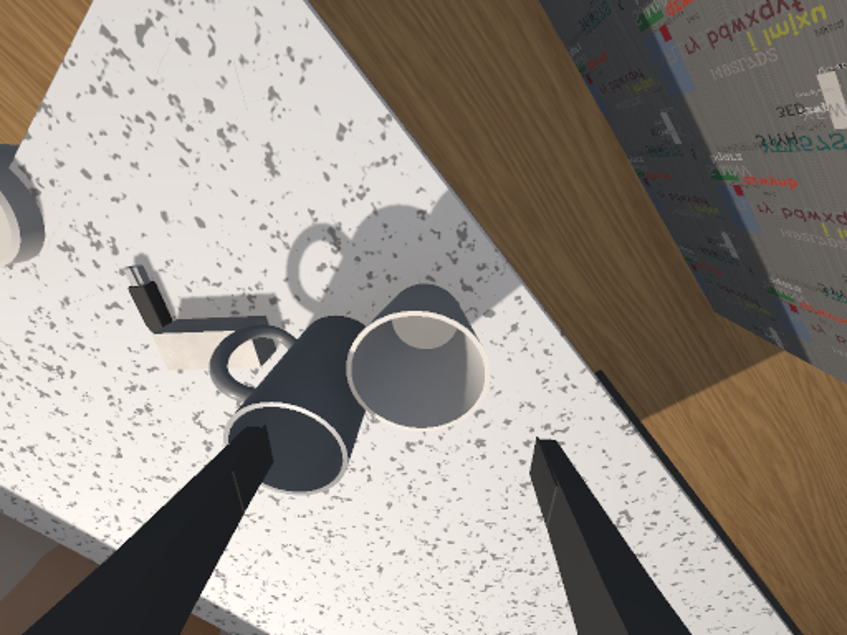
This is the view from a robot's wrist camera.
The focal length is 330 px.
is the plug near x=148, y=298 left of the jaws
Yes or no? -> Yes
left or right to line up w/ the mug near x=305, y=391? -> The mug near x=305, y=391? left.
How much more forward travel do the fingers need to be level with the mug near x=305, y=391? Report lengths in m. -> 0.065 m ahead.
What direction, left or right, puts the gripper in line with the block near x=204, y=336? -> Left, that's it.
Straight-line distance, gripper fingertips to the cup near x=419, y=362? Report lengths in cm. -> 15.1 cm in a straight line.
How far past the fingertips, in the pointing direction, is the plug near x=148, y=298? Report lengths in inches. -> 6.1 in from the fingertips.
